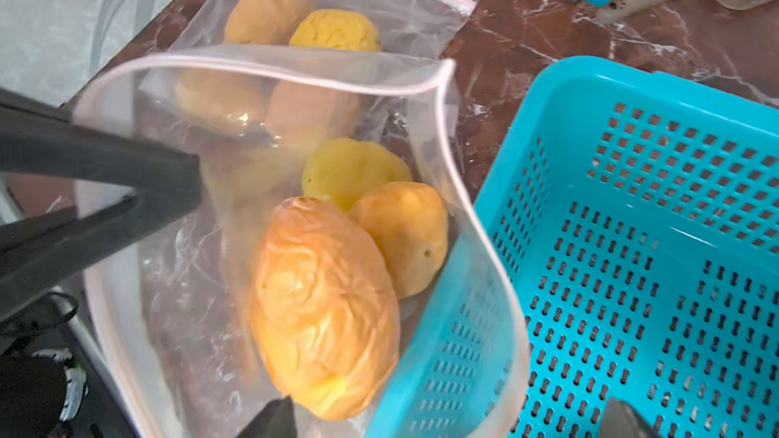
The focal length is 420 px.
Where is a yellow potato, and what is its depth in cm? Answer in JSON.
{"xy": [402, 215], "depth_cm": 20.9}
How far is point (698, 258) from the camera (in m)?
0.30
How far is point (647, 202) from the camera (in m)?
0.31
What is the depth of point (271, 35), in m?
0.38
